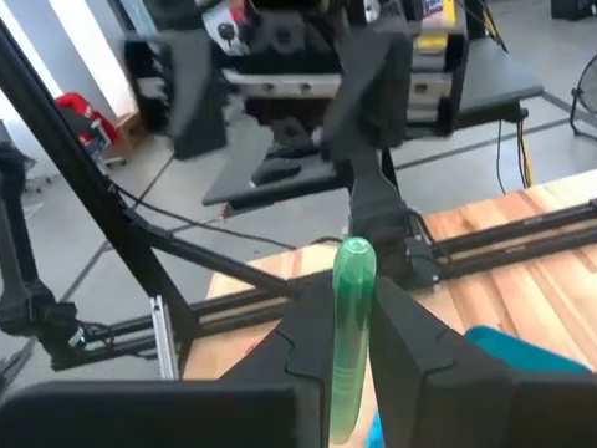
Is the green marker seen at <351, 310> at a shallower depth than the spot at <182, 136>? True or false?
true
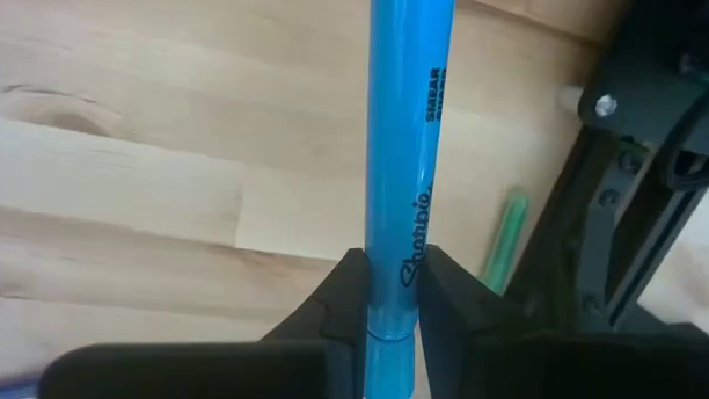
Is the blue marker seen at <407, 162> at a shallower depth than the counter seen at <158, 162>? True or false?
true
